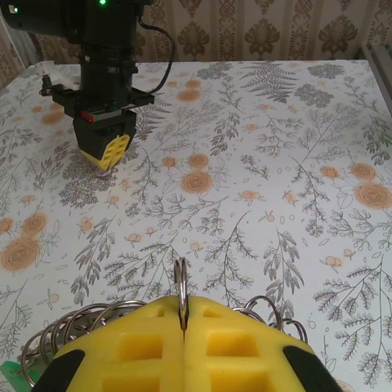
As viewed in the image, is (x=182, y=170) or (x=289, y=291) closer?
(x=289, y=291)

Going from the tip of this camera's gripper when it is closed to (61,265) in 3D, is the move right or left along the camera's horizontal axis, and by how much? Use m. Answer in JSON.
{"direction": "left", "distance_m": 0.138}

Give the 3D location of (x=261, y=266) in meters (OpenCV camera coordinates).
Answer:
(0.063, 0.069, 0.313)

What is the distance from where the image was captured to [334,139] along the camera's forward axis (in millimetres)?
438

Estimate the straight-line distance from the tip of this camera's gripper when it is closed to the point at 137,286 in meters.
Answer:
0.23

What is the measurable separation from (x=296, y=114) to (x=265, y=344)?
468 mm

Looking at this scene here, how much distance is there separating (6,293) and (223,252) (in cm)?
22.4

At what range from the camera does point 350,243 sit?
1.064 ft

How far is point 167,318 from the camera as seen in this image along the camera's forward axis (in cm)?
7.7

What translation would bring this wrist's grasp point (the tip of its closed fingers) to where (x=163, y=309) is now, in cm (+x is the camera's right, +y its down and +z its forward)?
(-0.5, -0.5, -1.2)

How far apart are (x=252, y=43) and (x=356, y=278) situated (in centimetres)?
52.6

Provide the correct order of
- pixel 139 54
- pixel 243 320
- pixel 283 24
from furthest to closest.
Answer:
1. pixel 139 54
2. pixel 283 24
3. pixel 243 320

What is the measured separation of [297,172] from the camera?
400mm

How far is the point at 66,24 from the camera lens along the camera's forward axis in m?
0.30

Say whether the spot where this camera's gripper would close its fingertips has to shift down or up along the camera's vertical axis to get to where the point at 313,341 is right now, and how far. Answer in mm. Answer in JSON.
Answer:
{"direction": "down", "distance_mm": 84}

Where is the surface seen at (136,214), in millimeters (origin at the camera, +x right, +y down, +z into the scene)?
(-70, 22, 370)

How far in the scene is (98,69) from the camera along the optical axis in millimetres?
322

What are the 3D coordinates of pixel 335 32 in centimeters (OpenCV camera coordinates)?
(26.6, -31.0, 61.6)

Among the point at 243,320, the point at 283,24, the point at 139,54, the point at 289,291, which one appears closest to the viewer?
the point at 243,320

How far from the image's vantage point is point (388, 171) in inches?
15.35

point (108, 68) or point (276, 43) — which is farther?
point (276, 43)

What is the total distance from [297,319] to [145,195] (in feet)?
0.71

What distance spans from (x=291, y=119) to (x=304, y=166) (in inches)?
4.18

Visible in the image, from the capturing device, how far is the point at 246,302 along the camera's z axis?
28.8 cm

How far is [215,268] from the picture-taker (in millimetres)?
314

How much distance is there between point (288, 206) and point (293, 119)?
0.17m

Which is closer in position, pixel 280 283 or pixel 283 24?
pixel 280 283
